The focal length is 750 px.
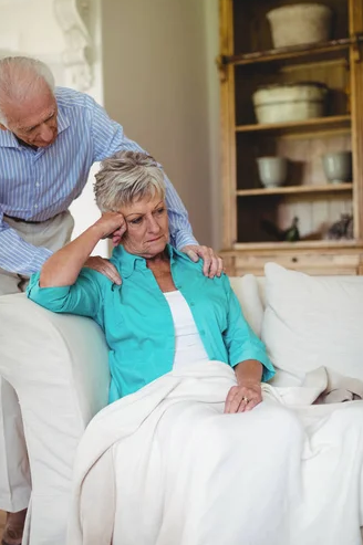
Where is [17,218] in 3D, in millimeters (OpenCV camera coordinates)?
(-497, -164, 2271)

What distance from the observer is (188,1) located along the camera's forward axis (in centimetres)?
445

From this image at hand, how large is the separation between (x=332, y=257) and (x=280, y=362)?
76.2 inches

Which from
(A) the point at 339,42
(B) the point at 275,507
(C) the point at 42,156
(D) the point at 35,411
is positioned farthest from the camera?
(A) the point at 339,42

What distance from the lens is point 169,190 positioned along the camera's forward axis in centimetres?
219

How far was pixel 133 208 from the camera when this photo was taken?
193 centimetres

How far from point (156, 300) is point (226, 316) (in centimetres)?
21

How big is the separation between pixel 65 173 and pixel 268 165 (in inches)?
83.1

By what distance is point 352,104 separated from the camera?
155 inches

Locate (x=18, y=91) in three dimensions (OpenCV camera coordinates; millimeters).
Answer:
(-421, -468, 1935)

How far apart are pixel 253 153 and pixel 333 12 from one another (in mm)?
884

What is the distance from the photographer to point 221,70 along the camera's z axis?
13.7ft

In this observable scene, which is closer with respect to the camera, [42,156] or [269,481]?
[269,481]

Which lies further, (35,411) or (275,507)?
(35,411)

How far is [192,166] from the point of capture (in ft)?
14.8

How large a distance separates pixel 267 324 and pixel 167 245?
1.25 ft

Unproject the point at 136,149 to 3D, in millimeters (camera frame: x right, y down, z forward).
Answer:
(-132, -363, 2218)

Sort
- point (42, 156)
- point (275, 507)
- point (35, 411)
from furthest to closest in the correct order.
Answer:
point (42, 156)
point (35, 411)
point (275, 507)

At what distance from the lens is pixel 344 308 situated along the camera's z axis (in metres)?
2.13

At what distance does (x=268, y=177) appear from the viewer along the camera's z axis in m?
4.21

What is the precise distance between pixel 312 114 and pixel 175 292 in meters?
2.41

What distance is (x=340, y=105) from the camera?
170 inches

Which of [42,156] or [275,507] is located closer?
[275,507]
